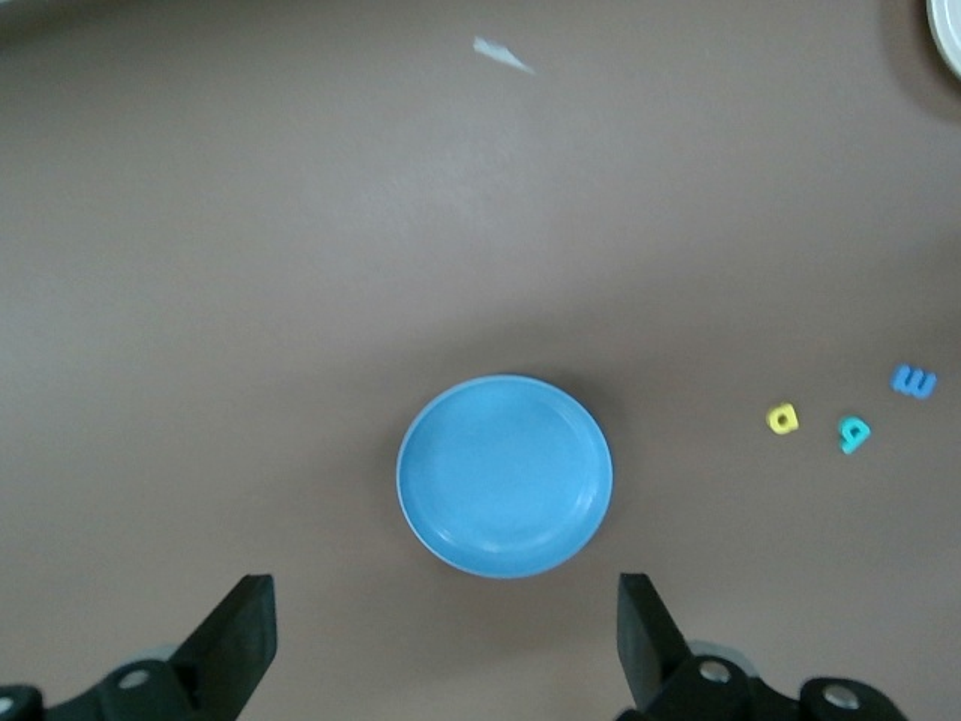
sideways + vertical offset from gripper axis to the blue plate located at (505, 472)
right: 0.029 m / down: 0.070 m
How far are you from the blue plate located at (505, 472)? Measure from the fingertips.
0.387 m
